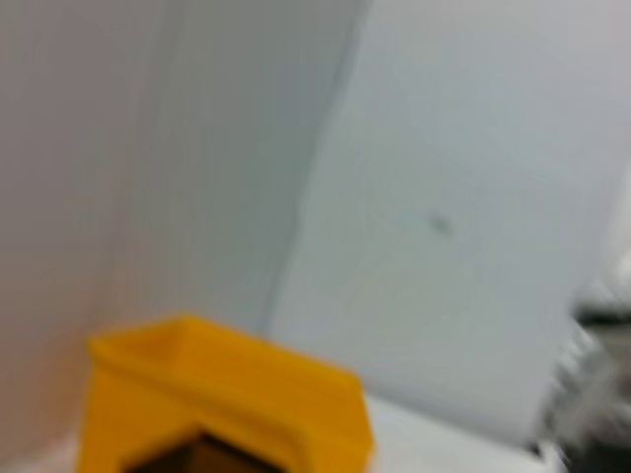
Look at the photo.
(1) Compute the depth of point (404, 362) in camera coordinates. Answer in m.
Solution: 0.848
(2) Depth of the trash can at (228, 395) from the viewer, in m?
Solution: 0.415
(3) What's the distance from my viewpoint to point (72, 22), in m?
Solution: 0.394
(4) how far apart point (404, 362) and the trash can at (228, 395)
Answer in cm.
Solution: 47.7
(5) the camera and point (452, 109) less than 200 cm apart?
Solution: Yes.
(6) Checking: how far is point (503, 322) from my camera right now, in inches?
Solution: 31.7
